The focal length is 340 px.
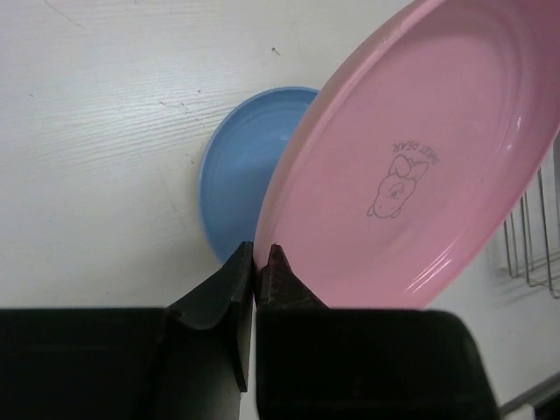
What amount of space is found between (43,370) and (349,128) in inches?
4.99

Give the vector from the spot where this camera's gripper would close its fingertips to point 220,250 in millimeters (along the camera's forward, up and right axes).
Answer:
(154, -16, -42)

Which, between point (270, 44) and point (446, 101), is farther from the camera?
point (270, 44)

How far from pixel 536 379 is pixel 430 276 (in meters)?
0.461

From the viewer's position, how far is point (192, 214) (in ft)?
1.078

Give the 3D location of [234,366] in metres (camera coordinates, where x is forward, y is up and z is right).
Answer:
(0.083, -0.037, -0.009)

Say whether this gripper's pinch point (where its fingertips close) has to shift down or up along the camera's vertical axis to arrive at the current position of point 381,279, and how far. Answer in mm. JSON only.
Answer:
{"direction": "down", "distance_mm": 25}

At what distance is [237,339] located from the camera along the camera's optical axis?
8.7 cm

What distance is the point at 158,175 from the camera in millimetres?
316

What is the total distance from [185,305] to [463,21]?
0.150 meters

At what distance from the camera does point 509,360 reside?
0.494 meters

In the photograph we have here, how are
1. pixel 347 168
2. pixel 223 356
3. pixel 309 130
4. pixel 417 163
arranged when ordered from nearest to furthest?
pixel 223 356, pixel 309 130, pixel 347 168, pixel 417 163

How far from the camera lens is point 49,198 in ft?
0.945

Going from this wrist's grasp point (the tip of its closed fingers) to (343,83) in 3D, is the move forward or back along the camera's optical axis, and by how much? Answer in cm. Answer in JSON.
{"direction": "back", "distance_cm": 4.8}

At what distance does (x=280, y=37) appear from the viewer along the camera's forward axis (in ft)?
1.124

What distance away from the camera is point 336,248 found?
0.176 meters

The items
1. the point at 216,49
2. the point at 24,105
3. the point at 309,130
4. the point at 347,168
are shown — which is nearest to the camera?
the point at 309,130

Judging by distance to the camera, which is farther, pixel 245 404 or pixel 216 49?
pixel 245 404

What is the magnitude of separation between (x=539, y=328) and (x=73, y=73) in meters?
0.676

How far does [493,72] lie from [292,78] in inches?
8.51

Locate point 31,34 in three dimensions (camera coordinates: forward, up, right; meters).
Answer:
(0.275, 0.145, -0.195)

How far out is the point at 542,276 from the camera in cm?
50.1

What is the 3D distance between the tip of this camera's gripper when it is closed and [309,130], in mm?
64

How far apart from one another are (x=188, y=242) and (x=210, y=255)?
25mm

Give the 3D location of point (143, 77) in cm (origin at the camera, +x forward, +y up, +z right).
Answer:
(30.4, 12.1, -11.5)

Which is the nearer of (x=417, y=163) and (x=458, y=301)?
(x=417, y=163)

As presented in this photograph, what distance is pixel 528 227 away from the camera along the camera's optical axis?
0.483 meters
